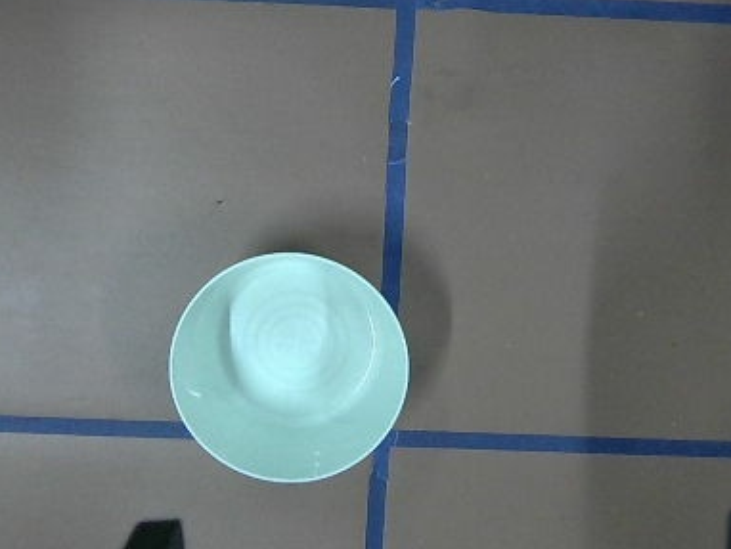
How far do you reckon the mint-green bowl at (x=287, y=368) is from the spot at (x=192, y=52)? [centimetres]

17.7 centimetres.

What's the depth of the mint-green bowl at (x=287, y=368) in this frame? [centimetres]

49.5 centimetres.

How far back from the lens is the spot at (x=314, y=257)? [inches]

17.1 inches.

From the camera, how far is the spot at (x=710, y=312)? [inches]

19.2 inches.

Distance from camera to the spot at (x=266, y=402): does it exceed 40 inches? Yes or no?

No.

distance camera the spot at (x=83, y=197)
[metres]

0.474 metres.

